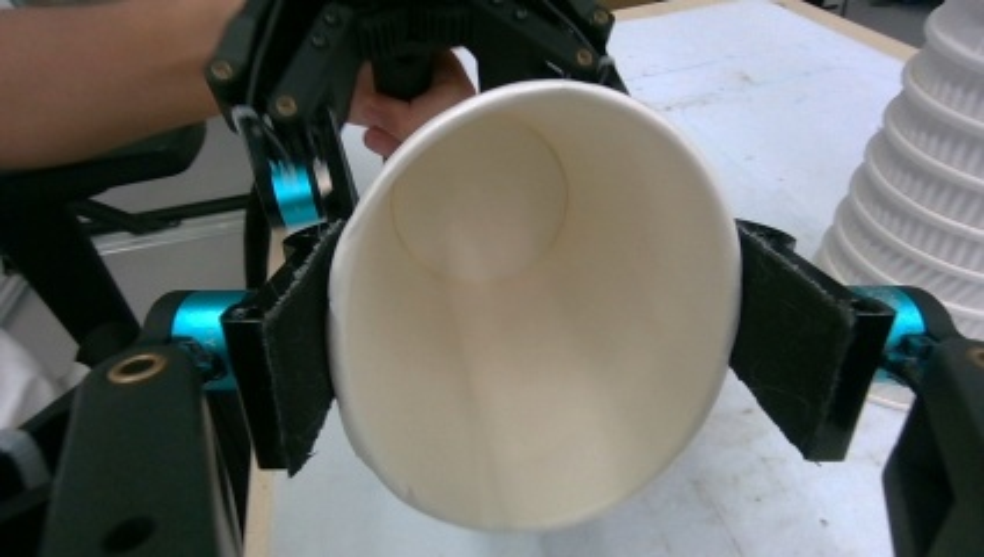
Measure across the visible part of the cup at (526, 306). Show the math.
Actual size ≈ 7.4 cm
Opposite edges: (330, 306), (736, 306)
Size in pixels = 736 - 330 = 406 px
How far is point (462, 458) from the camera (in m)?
0.107
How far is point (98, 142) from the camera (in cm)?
32.1
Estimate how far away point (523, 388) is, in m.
0.128
